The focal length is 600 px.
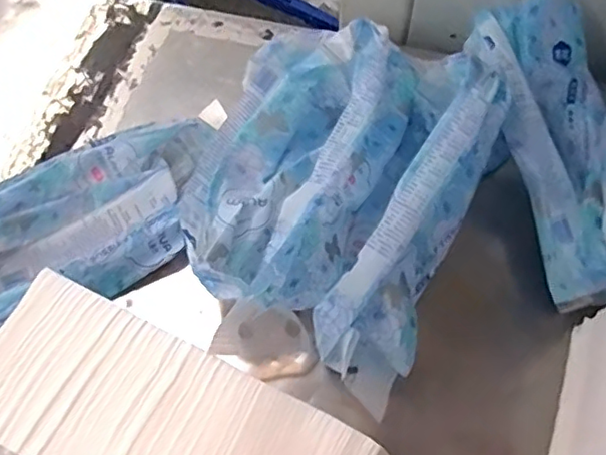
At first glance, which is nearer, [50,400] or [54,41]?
[50,400]

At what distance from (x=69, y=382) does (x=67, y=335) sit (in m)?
0.05

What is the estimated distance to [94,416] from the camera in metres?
0.54

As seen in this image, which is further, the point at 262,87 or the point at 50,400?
the point at 262,87

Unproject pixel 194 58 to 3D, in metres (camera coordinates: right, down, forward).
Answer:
(-0.149, -0.232, 0.826)

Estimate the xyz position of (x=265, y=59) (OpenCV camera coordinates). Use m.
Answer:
(-0.042, -0.191, 0.683)

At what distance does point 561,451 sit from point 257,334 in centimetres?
31.1

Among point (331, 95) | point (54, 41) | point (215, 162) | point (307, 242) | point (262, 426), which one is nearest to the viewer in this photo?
point (262, 426)

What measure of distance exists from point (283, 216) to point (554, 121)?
0.34 m

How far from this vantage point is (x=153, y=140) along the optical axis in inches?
28.11

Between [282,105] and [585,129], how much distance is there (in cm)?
34.0

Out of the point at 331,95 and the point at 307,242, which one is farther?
the point at 331,95

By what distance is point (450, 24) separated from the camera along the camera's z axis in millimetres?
806

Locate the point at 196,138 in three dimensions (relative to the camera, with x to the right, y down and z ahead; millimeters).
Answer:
(-129, -108, 729)

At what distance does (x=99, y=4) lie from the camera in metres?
0.86

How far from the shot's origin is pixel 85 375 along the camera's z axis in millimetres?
555

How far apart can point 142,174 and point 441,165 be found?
1.184 feet

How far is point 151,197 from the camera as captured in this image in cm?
70.3

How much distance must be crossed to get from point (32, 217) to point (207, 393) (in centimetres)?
31.3

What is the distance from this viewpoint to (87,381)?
55.3cm

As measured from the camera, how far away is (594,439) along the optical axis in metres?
0.50

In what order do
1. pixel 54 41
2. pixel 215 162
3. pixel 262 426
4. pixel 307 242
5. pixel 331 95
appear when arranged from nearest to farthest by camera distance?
pixel 262 426 < pixel 307 242 < pixel 215 162 < pixel 331 95 < pixel 54 41

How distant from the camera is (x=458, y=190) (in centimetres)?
59.7
